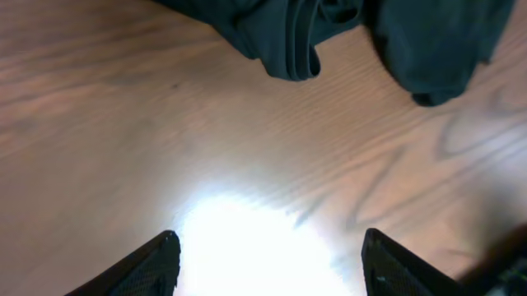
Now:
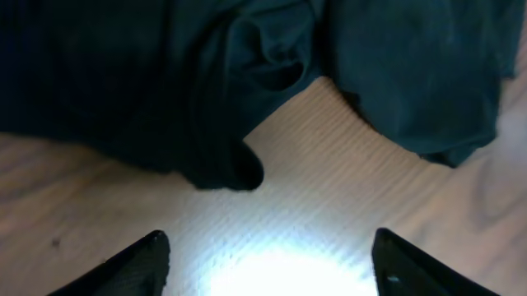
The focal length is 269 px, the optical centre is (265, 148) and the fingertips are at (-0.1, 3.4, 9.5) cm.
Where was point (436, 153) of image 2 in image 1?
[424, 94]
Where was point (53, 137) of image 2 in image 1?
[191, 16]
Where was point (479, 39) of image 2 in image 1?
[472, 27]
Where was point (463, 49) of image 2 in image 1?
[459, 31]
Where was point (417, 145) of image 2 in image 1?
[414, 84]
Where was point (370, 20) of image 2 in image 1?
out of view
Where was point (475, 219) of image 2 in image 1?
[437, 152]
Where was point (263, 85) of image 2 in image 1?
[329, 17]
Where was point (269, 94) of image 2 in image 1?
[332, 24]
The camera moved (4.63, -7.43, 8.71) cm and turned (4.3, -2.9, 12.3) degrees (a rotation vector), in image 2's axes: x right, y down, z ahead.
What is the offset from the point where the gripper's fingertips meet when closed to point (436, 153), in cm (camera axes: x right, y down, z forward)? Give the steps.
In image 1: (424, 94)
Lens distortion: small
Without the rotation = (424, 94) rotated by (-4.3, 2.9, -12.3) degrees = (427, 79)
Parallax in y = 79 - 153 = -74 px
Pixels from centre = 79 - 148 = -69 px
Depth = (focal length × move down - pixels from centre × move ahead) / parallax = (269 × (-7.43) - (-69) × 8.71) / (-74) = (-1998.67 - (-600.99)) / (-74) = -1397.68 / (-74) = 18.9 cm
Right of the camera ≈ 12.2 cm
Down from the camera ≈ 0.3 cm
Offset = (right, down, depth) - fingertips = (12.2, 0.3, 18.9) - (-0.1, 3.4, 9.5) = (12.3, -3.1, 9.4) cm
If I closed now, would that point be between the fingertips? no
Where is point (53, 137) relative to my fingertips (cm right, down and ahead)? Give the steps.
In image 1: (191, 16)
Lens distortion: small
Without the rotation = (191, 16) rotated by (-4.3, 2.9, -12.3) degrees = (184, 58)
Parallax in x = 184 - 53 = 131 px
Pixels from centre = 184 - 265 = -81 px
Depth = (focal length × move right - pixels from centre × move ahead) / parallax = (269 × 4.63 - (-81) × 8.71) / 131 = (1245.47 - (-705.51)) / 131 = 1950.98 / 131 = 14.9 cm
Right of the camera ≈ -11.9 cm
Down from the camera ≈ -0.6 cm
Offset = (right, down, depth) - fingertips = (-11.9, -0.6, 14.9) - (-0.1, 3.4, 9.5) = (-11.8, -4.0, 5.4) cm
If I closed now, would that point be between the fingertips? no
